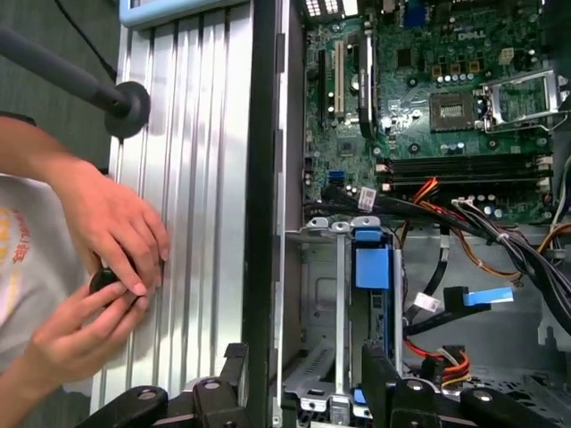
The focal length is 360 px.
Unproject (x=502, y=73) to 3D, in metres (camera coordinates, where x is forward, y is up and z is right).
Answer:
(0.358, 0.148, 0.224)

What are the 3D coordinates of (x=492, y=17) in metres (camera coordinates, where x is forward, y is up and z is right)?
(0.368, 0.211, 0.219)

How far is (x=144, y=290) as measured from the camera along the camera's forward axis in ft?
1.321

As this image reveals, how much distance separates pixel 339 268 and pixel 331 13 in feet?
1.038

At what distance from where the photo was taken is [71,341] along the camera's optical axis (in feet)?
1.241

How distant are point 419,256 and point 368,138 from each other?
0.443 feet

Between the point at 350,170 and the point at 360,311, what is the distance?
19.1 centimetres

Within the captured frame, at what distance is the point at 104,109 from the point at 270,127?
33.1cm

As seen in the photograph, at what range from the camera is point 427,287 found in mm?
326

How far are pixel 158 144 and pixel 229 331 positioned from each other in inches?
10.53

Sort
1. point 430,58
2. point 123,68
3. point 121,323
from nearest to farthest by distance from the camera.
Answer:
point 430,58 → point 121,323 → point 123,68

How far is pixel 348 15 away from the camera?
41.0 centimetres

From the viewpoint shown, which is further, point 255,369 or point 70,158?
point 70,158

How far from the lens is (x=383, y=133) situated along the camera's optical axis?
14.87 inches

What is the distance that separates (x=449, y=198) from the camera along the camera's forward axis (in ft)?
1.136

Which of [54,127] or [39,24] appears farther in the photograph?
[39,24]

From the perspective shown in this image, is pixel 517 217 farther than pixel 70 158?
No

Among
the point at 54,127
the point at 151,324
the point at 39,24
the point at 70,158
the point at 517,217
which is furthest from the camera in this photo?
the point at 39,24

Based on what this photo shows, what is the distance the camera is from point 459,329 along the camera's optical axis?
0.357 meters

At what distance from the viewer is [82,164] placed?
18.82 inches

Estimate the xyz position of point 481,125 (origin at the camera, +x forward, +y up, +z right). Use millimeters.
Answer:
(355, 94, 200)

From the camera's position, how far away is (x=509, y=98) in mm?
353

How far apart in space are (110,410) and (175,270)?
0.372m
